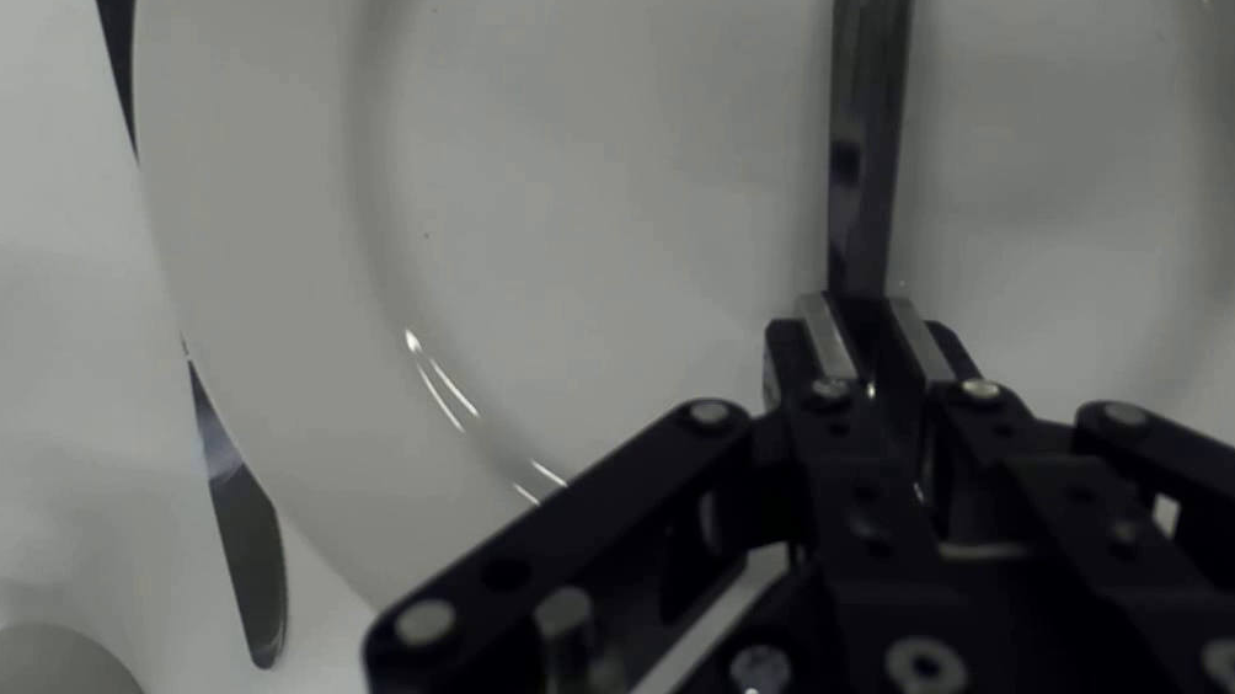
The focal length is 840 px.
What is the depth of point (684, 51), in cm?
17.1
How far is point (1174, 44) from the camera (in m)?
0.153
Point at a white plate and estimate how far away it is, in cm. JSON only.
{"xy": [655, 116], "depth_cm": 17.5}
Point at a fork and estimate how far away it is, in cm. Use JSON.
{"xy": [867, 54], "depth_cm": 15.8}
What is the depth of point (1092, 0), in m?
0.154
